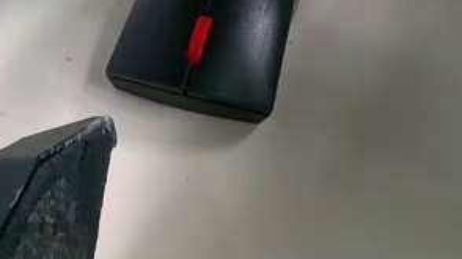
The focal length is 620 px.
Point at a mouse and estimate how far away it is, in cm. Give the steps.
Position in the image: (203, 40)
Endpoints: (136, 1), (287, 39)
Size in the image = sqrt((287 - 136)**2 + (39 - 1)**2) = 156 px
Actual size ~ 5.6 cm
Depth = focal length * actual size / size in the image = 620 * 5.6 / 156 = 22.3 cm
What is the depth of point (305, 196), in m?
0.196
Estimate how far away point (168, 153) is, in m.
0.199
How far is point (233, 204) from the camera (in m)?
0.188
